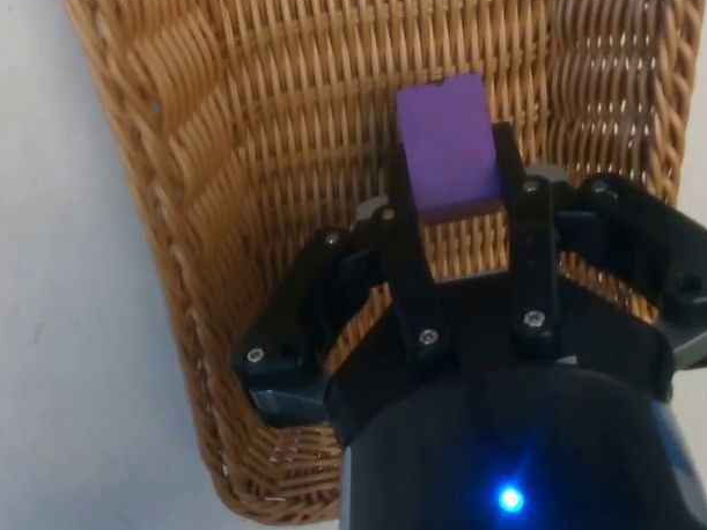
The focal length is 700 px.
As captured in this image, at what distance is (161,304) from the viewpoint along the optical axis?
32.6 centimetres

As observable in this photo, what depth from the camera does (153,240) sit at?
0.793 feet

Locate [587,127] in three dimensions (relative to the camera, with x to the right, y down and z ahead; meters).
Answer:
(0.092, -0.054, 0.280)

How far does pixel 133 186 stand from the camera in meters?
0.233

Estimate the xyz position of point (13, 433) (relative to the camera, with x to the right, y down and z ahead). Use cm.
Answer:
(-16.9, 8.4, 35.3)

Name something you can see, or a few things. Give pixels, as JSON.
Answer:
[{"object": "block", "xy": [447, 148]}]

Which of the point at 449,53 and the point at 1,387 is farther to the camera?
the point at 1,387

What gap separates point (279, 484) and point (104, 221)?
0.462ft

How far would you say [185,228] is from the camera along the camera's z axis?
9.74 inches

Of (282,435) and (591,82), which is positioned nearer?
(591,82)

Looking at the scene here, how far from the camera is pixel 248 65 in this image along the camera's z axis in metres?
0.268

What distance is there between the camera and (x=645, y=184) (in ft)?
0.860

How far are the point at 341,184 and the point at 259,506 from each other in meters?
0.146

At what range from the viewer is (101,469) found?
373 mm

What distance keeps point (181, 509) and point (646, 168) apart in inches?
11.83

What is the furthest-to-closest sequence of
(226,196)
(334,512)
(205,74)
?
(334,512) > (226,196) > (205,74)

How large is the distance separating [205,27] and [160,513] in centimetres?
27.1

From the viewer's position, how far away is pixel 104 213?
0.983 feet
